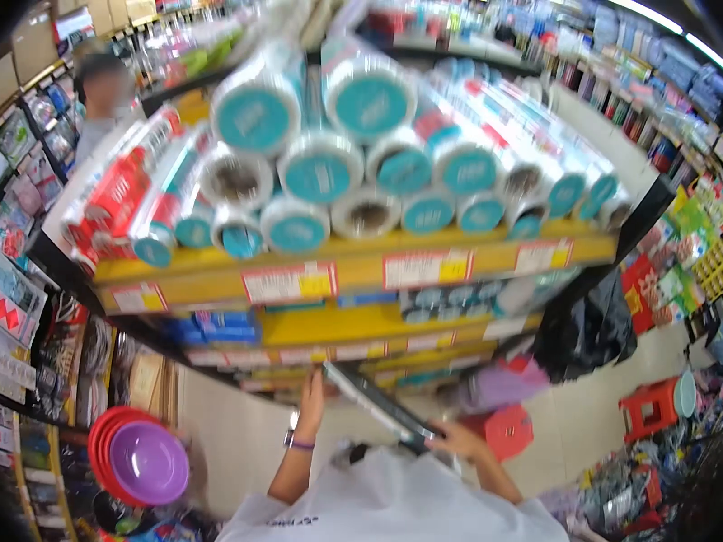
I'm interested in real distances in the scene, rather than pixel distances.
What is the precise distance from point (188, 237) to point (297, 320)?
27.6 cm

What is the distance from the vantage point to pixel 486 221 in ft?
0.828

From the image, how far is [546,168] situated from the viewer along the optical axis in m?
0.197

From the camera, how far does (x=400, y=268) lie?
26.3 cm

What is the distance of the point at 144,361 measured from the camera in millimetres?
1252

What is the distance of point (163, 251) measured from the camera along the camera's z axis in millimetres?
233

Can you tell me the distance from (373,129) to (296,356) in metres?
0.408

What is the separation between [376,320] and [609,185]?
418 mm

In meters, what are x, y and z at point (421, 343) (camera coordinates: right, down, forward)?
(0.108, 0.130, 0.479)

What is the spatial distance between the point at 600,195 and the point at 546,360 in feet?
1.355

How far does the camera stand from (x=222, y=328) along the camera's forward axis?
0.421 meters

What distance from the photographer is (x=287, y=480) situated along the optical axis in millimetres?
391

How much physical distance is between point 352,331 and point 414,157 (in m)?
0.343

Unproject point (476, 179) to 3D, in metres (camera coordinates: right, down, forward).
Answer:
(0.094, -0.075, 0.205)

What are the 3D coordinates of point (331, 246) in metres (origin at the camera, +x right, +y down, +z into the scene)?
(-0.027, -0.022, 0.249)

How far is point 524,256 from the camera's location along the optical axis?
0.273m

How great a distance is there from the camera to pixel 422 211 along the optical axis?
242mm
